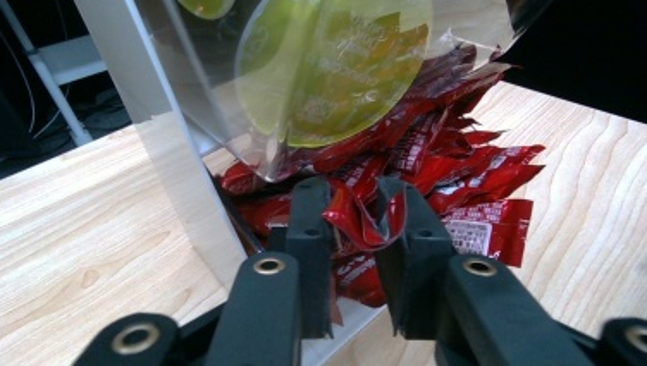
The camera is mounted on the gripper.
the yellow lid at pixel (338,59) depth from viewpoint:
8.7 centimeters.
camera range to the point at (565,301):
21.1 centimeters.
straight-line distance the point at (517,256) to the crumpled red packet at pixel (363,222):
6.5 centimeters.
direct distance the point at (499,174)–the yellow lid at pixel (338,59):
9.8 centimeters.
